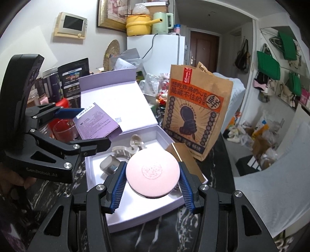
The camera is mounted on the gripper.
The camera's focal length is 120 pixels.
The span of the round pink compact @ (152,172) from edge to edge is 1.9 inches.
The estimated depth of the round pink compact @ (152,172) from the camera is 4.0 inches.
The segment joining the black marbled counter @ (155,234) and the round pink compact @ (152,172) has a length of 6.8 inches.
